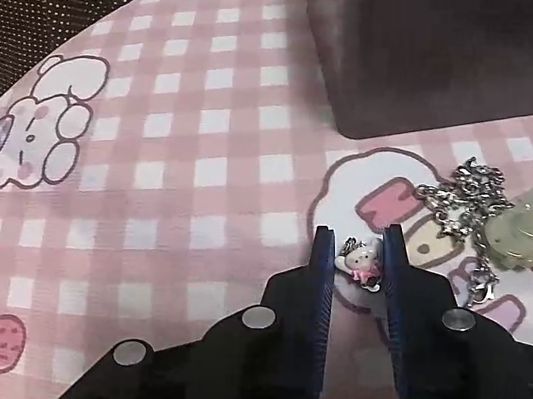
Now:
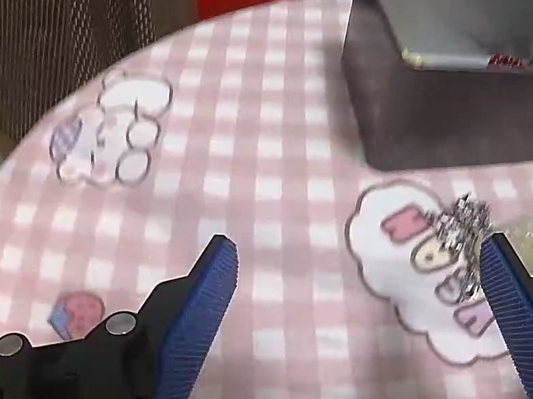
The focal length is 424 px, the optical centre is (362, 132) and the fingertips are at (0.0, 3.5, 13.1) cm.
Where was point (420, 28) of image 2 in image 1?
out of view
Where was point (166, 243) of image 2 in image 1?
[89, 250]
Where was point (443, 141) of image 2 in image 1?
[434, 91]
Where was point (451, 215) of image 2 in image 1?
[451, 188]
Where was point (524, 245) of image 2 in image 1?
out of view
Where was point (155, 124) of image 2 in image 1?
[87, 110]
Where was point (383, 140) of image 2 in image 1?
[347, 93]
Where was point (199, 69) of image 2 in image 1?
[141, 41]
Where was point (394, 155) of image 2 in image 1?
[365, 112]
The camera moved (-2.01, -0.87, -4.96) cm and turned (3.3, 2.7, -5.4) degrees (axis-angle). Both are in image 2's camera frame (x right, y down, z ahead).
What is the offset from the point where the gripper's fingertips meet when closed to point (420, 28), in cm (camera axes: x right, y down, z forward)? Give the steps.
Same point in image 1: out of view, so can't triangulate
Estimated depth ≈ 26.4 cm
Right of the camera ≈ 3.7 cm
Down from the camera ≈ -6.7 cm
From the fingertips = (right, down, depth) - fingertips = (3.7, -6.7, 26.4) - (0.0, 3.5, 13.1) = (3.7, -10.2, 13.3) cm
Between the fingers? no
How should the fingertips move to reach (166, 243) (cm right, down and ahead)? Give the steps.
Same point in image 1: (89, 250)
Lens distortion: too large to triangulate
Estimated depth ≈ 16.4 cm
Right of the camera ≈ -8.5 cm
Down from the camera ≈ 4.8 cm
From the fingertips = (right, down, depth) - fingertips = (-8.5, 4.8, 16.4) - (0.0, 3.5, 13.1) = (-8.5, 1.3, 3.3) cm
Between the fingers? no
